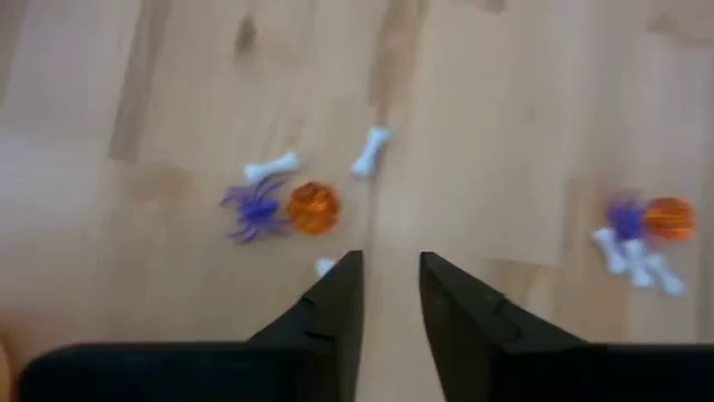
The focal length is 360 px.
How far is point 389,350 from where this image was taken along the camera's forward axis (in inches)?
6.62

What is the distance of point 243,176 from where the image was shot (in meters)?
0.163

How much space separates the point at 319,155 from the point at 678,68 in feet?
0.692

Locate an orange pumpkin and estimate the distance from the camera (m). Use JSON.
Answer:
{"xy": [314, 209], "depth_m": 0.164}

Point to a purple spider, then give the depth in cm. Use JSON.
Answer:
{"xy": [254, 209], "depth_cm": 16.2}

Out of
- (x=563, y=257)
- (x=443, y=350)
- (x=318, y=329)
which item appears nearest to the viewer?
(x=318, y=329)

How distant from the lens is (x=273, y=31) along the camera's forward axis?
171mm

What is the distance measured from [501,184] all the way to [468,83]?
0.179 ft

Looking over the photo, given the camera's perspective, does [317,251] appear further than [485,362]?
Yes

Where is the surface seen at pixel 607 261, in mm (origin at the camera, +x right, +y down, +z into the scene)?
(130, 30, 188)

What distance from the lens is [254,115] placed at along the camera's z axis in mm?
166

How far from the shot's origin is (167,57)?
16.2 cm

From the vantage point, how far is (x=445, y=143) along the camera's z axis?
179 mm

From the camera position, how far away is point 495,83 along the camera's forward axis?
18.6 cm

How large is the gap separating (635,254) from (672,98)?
0.092 metres

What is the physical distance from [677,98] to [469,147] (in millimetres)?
131

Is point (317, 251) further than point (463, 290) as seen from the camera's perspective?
Yes

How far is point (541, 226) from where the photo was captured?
0.604 ft

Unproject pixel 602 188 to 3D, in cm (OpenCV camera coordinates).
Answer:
(12.9, -0.9, 19.1)
